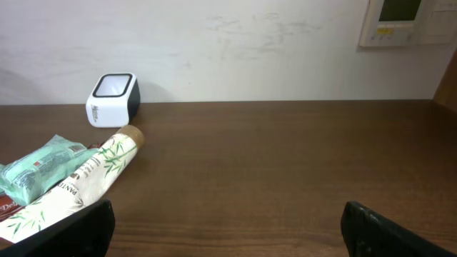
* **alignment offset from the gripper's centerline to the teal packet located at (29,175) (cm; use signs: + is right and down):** [-24.6, 10.2]
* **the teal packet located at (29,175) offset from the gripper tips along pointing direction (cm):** 16.1
